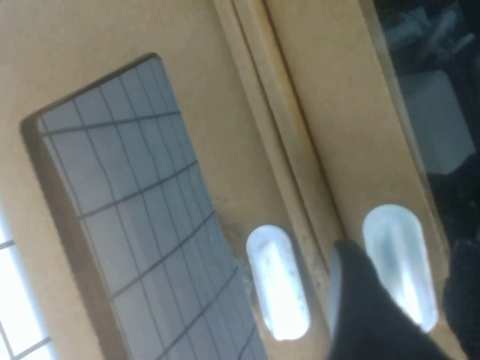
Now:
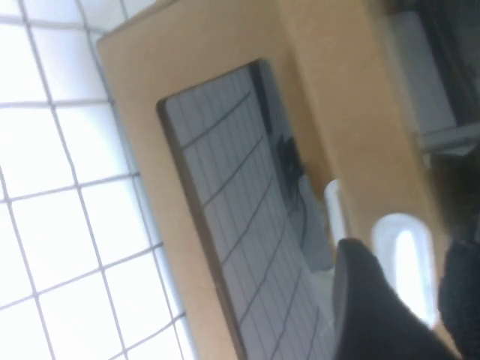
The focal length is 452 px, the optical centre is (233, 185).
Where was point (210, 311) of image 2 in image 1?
out of view
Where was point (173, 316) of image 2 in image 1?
out of view
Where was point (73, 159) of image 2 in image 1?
out of view
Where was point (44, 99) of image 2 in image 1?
out of view
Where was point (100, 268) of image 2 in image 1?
out of view
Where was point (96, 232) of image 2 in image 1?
out of view
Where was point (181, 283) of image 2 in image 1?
out of view
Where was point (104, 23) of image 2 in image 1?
out of view
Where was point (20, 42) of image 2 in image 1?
out of view
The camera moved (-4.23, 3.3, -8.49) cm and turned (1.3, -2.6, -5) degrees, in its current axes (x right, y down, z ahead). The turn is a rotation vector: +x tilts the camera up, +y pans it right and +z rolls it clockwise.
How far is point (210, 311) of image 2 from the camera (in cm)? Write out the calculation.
Same point in image 1: out of view, so can't triangulate
Depth ≈ 28.3 cm
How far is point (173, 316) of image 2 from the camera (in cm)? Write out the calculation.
Same point in image 1: out of view, so can't triangulate
Depth ≈ 28.9 cm
